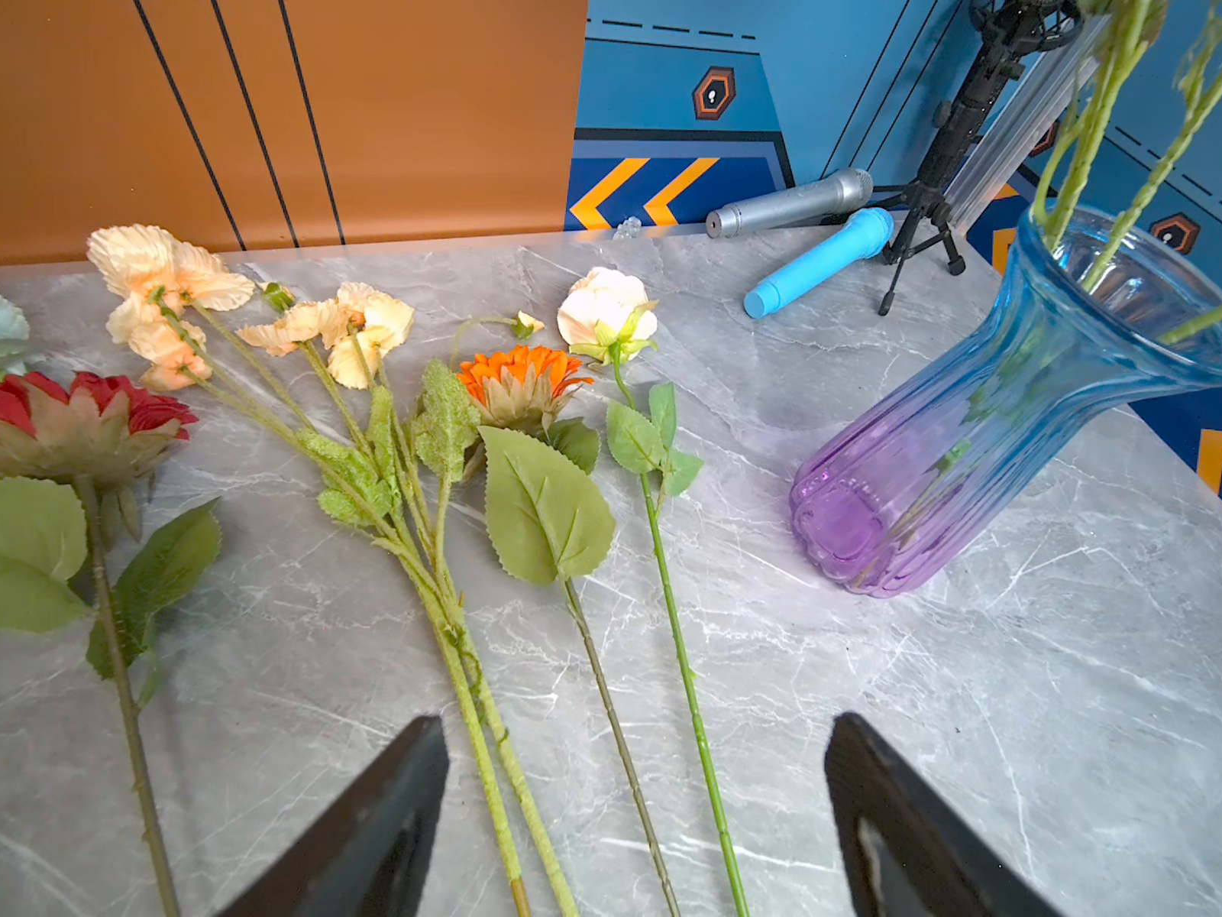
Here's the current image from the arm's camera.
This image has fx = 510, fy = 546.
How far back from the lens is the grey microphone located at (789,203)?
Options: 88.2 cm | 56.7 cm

56.7 cm

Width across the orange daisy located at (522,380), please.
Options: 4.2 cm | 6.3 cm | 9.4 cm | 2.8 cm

6.3 cm

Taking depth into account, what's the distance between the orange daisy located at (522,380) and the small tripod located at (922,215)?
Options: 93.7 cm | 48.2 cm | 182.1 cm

48.2 cm

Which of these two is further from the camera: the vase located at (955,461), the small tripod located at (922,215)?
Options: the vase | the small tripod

the small tripod

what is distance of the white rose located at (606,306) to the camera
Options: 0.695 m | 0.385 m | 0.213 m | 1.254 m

0.385 m

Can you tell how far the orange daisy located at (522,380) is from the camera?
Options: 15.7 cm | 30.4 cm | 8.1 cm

30.4 cm

